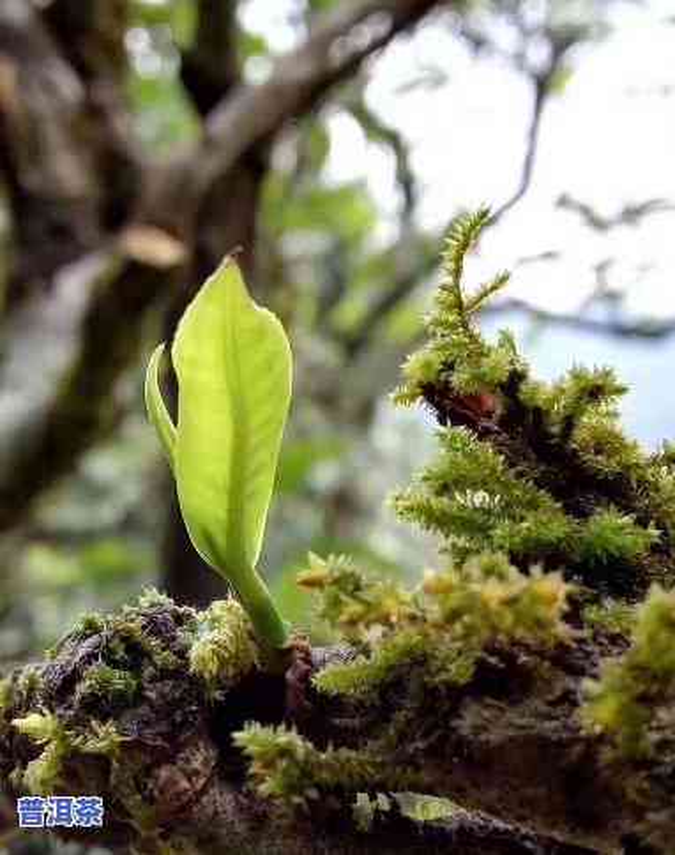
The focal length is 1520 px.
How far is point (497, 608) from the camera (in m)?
0.143
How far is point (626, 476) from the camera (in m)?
0.178
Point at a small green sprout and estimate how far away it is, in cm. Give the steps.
Pixel: (227, 431)
Edge pixels: (219, 269), (269, 647)
Size in pixels = sqrt((269 - 219)^2 + (647 - 269)^2) = 381 px
Actual size ≈ 4.1 cm
Depth = focal length * actual size / size in pixels = 1520 * 4.1 / 381 = 16.4 cm
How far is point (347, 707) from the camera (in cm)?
16.5
